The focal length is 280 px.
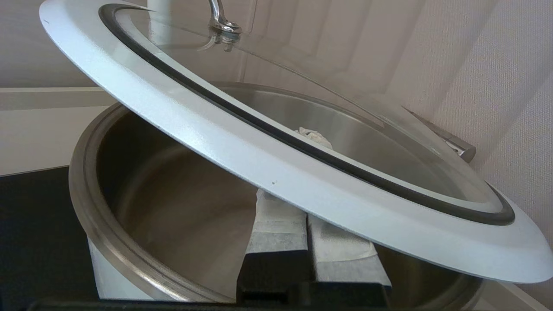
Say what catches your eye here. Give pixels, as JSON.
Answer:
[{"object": "pot", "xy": [173, 207]}]

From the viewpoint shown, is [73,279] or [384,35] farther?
[384,35]

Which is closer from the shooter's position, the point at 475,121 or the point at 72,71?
the point at 475,121

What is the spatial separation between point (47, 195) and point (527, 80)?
0.499 meters

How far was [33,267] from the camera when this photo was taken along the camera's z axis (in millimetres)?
211

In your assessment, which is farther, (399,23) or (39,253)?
(399,23)

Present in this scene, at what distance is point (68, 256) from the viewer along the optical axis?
22.5 cm

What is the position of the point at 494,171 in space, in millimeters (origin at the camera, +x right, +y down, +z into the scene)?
(242, 16, 309)

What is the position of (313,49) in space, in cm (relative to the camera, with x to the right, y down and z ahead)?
(6.2, -19.3, 49.8)

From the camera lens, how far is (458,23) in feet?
1.064

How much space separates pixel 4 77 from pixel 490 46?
65.0 cm

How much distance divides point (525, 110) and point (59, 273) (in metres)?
0.452

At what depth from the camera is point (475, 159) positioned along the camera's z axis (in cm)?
32.2

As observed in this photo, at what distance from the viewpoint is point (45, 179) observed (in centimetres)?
29.1

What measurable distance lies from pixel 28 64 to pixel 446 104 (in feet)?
1.964

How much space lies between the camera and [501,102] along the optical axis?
0.979 feet

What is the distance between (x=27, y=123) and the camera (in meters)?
0.373

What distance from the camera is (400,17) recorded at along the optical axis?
37.5 cm
